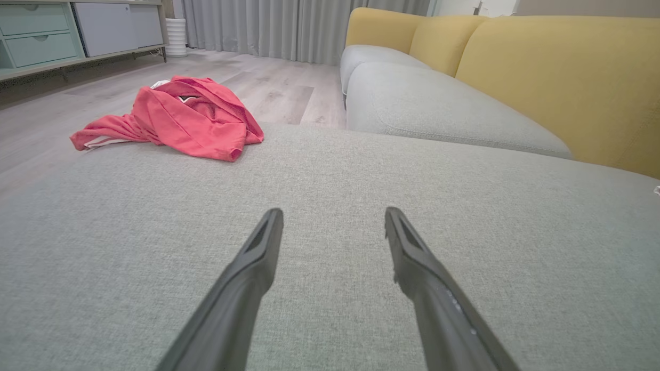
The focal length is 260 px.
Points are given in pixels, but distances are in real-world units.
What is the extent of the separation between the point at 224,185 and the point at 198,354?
0.23 m

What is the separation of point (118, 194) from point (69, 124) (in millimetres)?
1429

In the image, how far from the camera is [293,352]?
149mm

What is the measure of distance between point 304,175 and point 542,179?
32.7 cm

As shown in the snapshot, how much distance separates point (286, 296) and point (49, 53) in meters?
2.20

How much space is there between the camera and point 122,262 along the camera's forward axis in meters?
0.18

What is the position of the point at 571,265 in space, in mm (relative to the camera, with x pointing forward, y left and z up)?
(218, -214, -71)

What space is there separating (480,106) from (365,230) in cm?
74.4

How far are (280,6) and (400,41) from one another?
1662 mm

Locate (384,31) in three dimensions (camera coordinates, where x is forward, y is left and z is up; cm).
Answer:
(251.6, -52.6, 148.4)

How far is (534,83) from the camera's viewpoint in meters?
0.89

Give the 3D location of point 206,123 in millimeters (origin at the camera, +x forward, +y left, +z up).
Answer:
(346, 163, 82)

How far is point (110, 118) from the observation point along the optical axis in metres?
0.35

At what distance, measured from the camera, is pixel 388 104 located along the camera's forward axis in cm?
75.0

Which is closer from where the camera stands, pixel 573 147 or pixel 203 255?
pixel 203 255

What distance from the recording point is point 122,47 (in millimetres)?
1959

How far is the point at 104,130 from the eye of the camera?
339mm

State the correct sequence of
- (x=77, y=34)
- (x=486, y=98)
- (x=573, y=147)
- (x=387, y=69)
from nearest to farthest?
1. (x=573, y=147)
2. (x=486, y=98)
3. (x=387, y=69)
4. (x=77, y=34)

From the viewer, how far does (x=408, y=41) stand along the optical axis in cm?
251.1

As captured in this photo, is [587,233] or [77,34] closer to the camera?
[587,233]

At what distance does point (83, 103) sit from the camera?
55.96 inches

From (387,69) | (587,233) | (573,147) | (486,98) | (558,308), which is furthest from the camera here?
(387,69)

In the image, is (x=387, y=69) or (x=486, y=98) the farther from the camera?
(x=387, y=69)
